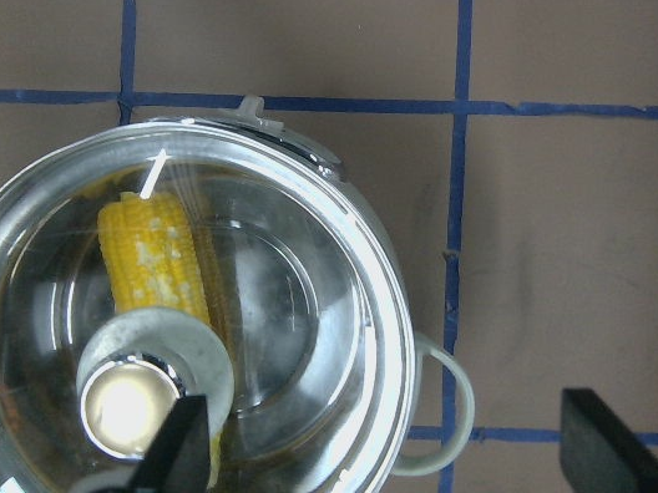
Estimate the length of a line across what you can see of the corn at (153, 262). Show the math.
Real size ≈ 4.9 cm
Opposite edges: (109, 273), (195, 252)
Size in the image = sqrt((195 - 109)^2 + (273 - 252)^2) = 89 px
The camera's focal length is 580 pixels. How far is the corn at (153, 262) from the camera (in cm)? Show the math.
Distance from the camera = focal length * real size / size in the image = 580 * 4.9 / 89 = 31.9 cm
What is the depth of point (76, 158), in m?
0.29
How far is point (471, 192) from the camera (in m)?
0.42
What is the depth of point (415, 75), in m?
0.41
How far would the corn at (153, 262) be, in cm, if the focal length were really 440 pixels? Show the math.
Distance from the camera = focal length * real size / size in the image = 440 * 4.9 / 89 = 24.2 cm
